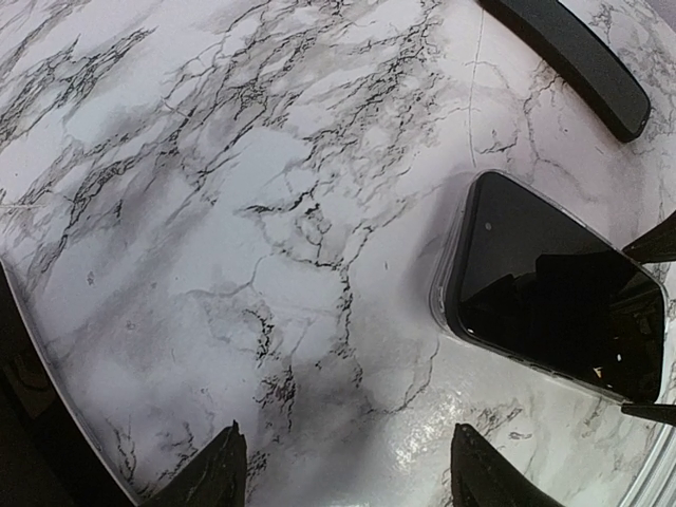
Would turning the camera to the right make the phone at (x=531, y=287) drift toward the edge of the frame?
Answer:
no
Bucketing x into two bins where bin 0 is the left half, which does the phone fall in, column 1 or column 0?
Answer:
column 1
